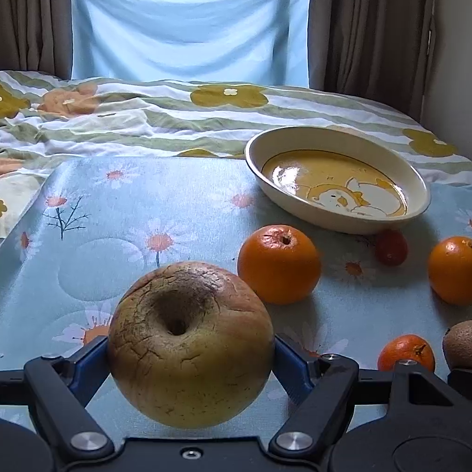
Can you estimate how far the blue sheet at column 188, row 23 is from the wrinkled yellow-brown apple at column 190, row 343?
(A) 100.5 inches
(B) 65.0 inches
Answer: (B)
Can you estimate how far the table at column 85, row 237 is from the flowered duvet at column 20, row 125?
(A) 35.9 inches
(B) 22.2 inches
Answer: (A)
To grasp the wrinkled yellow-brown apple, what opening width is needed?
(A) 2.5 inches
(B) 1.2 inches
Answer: (A)
